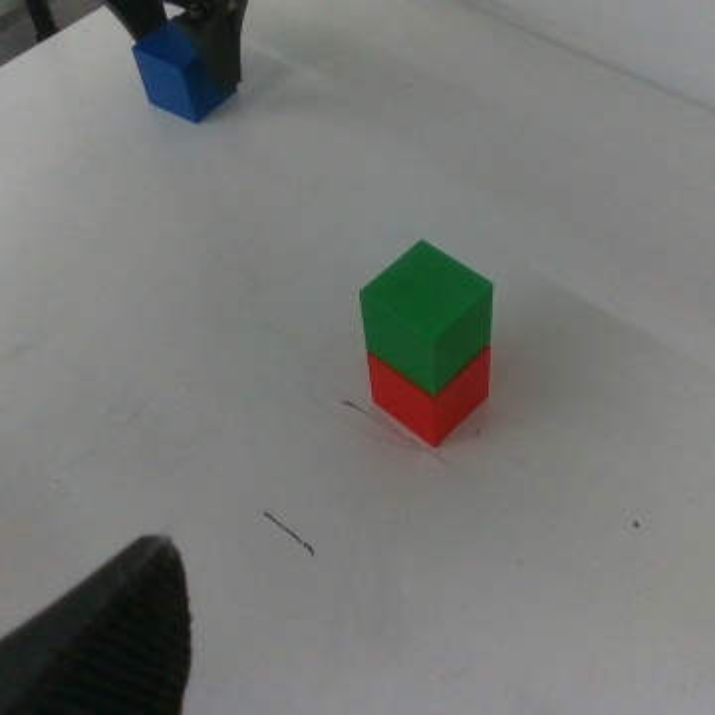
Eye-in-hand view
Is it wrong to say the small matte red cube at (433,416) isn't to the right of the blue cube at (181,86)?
yes
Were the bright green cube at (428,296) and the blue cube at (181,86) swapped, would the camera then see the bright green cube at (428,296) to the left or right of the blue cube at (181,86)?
left
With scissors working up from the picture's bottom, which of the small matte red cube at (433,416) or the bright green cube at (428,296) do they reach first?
the small matte red cube
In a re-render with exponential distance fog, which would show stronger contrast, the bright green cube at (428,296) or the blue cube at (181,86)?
the bright green cube
